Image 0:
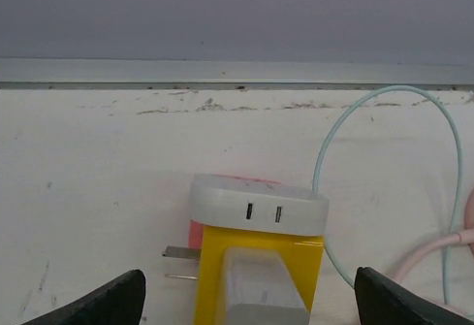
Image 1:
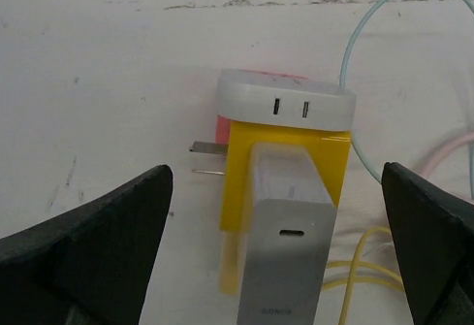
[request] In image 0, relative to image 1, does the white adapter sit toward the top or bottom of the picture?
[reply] bottom
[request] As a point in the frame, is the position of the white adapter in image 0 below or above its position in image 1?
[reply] below
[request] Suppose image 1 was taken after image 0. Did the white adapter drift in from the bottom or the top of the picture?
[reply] the bottom
